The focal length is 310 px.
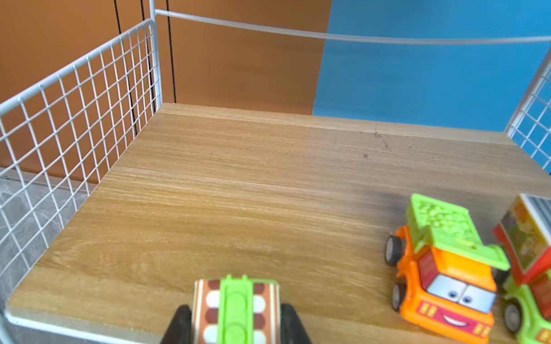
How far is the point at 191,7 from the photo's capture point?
0.364 metres

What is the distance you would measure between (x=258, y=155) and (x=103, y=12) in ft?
1.077

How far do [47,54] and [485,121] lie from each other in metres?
0.622

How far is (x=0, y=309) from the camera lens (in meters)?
0.121

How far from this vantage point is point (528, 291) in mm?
137

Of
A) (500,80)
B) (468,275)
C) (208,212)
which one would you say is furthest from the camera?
(500,80)

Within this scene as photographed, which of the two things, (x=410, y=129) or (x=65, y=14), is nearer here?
(x=410, y=129)

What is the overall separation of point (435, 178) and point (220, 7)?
298 mm

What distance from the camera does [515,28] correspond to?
0.363 m

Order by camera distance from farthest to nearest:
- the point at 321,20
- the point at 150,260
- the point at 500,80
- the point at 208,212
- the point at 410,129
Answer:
the point at 500,80 > the point at 321,20 > the point at 410,129 > the point at 208,212 > the point at 150,260

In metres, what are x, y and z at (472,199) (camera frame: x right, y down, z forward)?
(0.117, 0.014, 0.205)

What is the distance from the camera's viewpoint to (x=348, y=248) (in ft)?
0.542

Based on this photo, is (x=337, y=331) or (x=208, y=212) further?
(x=208, y=212)

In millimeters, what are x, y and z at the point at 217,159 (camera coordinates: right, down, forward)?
(-42, -9, 212)

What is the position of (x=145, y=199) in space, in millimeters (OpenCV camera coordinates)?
(-78, 15, 176)

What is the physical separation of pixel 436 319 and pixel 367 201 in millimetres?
75

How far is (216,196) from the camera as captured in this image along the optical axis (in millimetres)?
184

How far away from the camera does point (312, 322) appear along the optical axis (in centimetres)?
13.4

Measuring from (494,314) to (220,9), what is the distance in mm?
365

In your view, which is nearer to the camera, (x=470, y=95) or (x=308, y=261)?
(x=308, y=261)

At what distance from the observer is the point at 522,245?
5.66 inches

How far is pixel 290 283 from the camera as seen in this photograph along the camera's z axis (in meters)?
0.146

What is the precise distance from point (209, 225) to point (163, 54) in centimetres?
32.3
